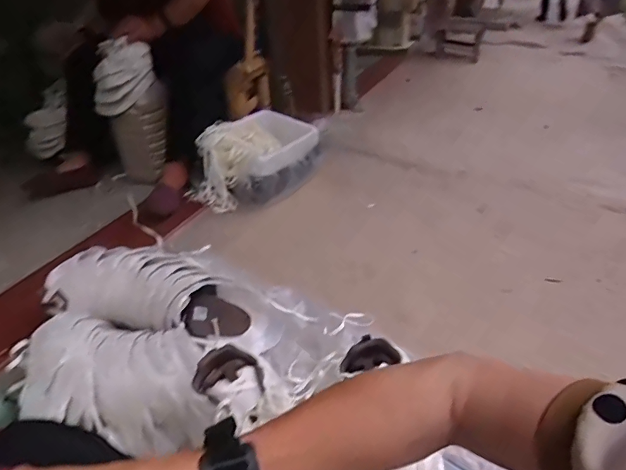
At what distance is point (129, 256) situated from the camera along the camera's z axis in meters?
0.914

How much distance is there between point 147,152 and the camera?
140.6 cm

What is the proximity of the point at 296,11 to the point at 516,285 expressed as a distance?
1291 mm

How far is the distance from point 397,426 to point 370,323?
0.703 m

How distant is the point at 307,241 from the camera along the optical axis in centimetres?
133.0

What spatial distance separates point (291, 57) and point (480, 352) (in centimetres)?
132.9

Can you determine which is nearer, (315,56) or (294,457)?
(294,457)

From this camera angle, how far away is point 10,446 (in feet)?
1.093

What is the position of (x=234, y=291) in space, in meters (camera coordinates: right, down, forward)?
(-0.166, 0.118, 0.919)

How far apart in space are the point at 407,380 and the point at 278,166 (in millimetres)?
1212

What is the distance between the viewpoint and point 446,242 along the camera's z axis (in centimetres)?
123.4

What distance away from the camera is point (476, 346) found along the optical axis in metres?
1.133

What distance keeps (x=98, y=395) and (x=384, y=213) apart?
88.5 centimetres

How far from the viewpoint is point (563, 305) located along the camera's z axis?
111.3 cm

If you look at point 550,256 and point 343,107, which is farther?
point 343,107

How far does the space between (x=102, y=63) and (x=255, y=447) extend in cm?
130.3

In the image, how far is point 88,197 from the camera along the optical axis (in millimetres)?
1445

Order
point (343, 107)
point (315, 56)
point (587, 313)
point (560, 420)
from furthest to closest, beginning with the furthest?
1. point (343, 107)
2. point (315, 56)
3. point (587, 313)
4. point (560, 420)

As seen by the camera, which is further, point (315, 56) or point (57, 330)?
point (315, 56)

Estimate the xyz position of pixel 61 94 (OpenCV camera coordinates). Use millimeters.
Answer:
(-870, -484, 1503)

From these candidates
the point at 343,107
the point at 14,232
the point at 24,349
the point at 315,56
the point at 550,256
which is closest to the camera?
the point at 24,349

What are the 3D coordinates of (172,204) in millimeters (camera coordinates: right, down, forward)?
(-438, -94, 1355)

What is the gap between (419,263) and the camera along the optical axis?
1.207 m
